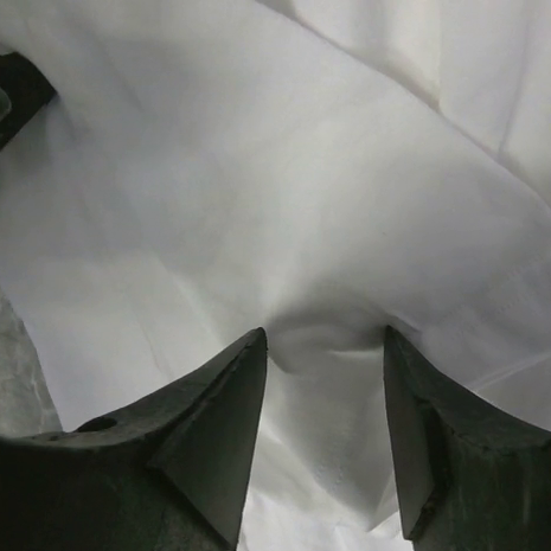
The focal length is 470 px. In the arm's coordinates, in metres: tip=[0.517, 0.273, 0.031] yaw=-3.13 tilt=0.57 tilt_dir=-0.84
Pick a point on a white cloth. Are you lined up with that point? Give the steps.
White cloth: pixel (466, 174)
Spot straight below the gripper: (323, 339)
Offset right in the image ≈ 0.039 m
Offset up in the image ≈ 0.056 m
Image right, in the arm's axes = (cos(yaw), sin(yaw)) = (cos(-3.13), sin(-3.13)) = (-1.000, -0.012)
Image up, in the arm's axes = (-sin(yaw), cos(yaw)) = (0.012, -1.000)
Move = offset right * image right + offset up * image up = 0.039 * (-1.000, -0.012) + 0.056 * (0.012, -1.000) = (-0.038, -0.056) m
New position = tip + move = (0.517, 0.273) + (-0.038, -0.056) = (0.479, 0.217) m
Distance to move = sqrt((-0.038)^2 + (-0.056)^2) = 0.068 m
Lined up (within 0.02 m)? 0.068 >= 0.02, so no
